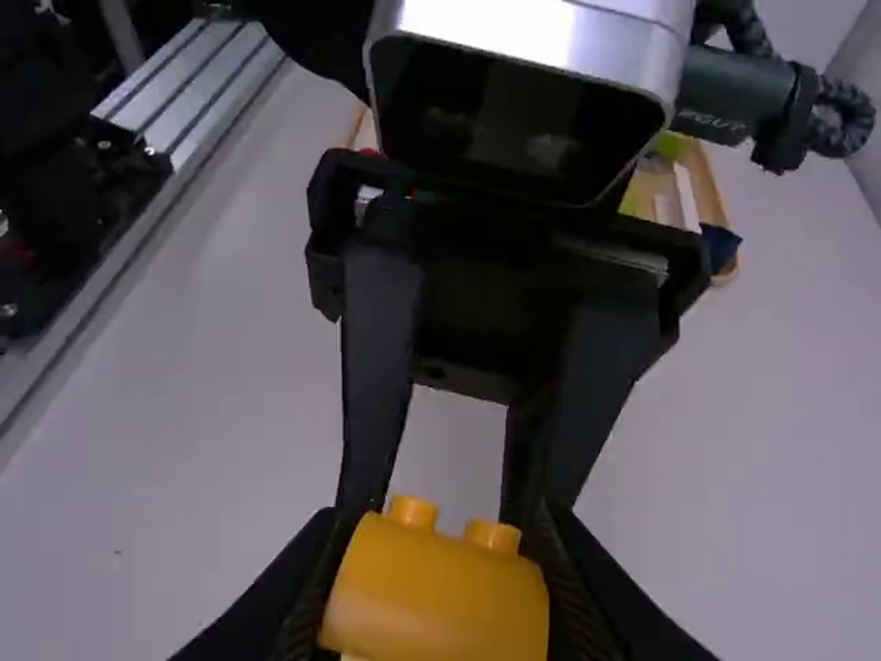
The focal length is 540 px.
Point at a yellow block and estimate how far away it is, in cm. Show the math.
Position in the image: (432, 592)
Endpoints: (335, 578), (543, 578)
Apparent size = 543 − 335 = 208 px
True size ≈ 3.2 cm
Depth = focal length × true size / apparent size = 540 × 3.2 / 208 = 8.3 cm
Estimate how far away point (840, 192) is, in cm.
58.0
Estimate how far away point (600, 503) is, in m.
0.35
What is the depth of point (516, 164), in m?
0.10
